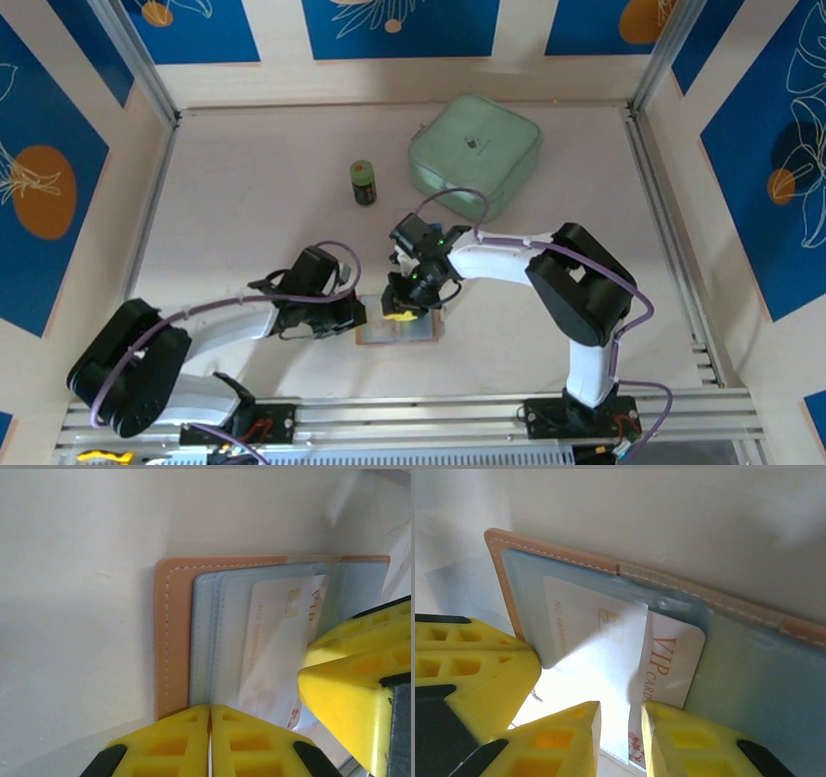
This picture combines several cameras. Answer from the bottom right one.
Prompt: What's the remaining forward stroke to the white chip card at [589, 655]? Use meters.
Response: 0.010 meters

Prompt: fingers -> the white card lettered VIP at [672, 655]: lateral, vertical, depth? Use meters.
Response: right by 0.014 meters; up by 0.031 meters; back by 0.007 meters

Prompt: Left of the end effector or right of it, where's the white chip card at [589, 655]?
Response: left

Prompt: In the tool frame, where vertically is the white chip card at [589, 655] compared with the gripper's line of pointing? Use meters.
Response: up by 0.019 meters

